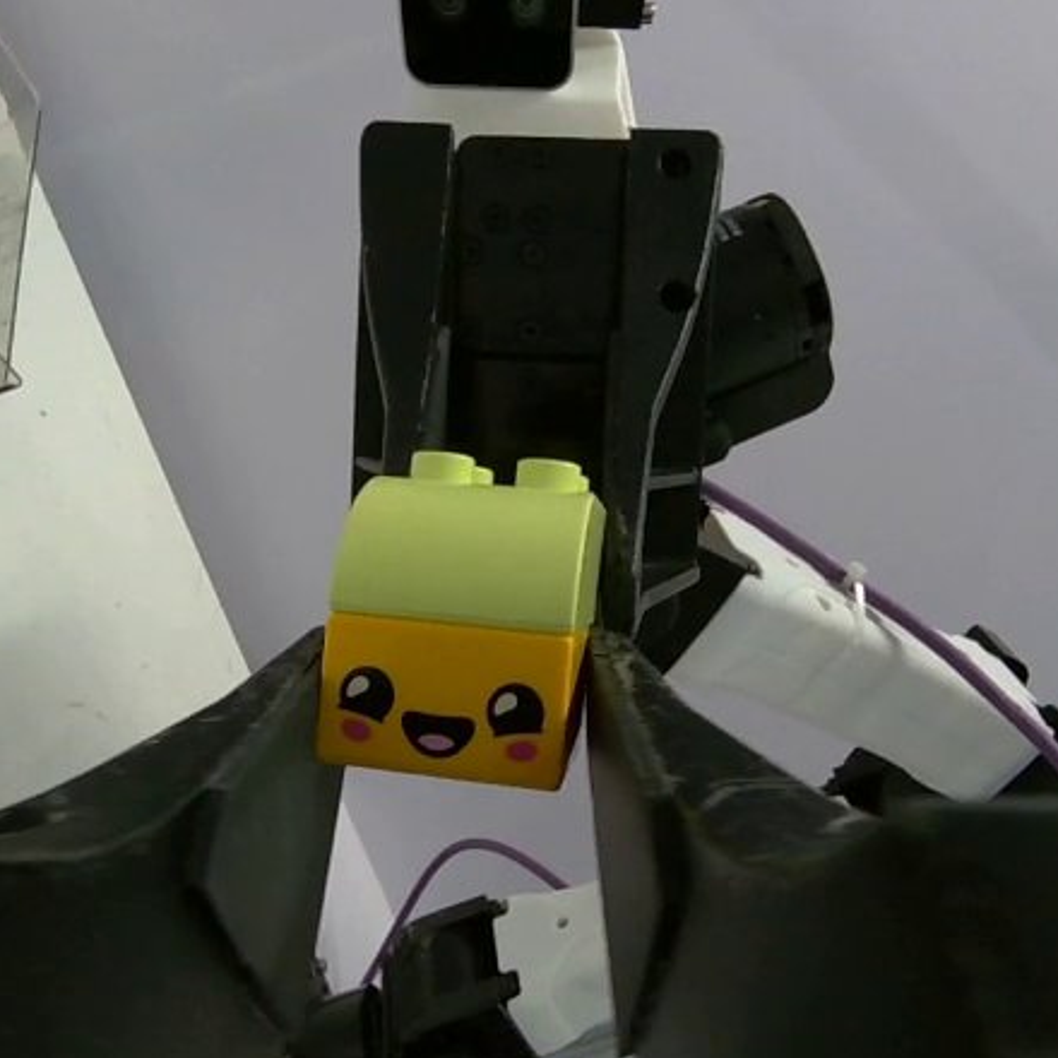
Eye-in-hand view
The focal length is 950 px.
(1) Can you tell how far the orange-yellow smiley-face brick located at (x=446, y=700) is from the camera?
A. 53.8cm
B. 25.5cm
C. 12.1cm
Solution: C
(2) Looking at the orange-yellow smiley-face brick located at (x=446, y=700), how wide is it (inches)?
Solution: 0.8in
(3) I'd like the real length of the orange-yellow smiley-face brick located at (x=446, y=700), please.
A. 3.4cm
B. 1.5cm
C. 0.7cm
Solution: A
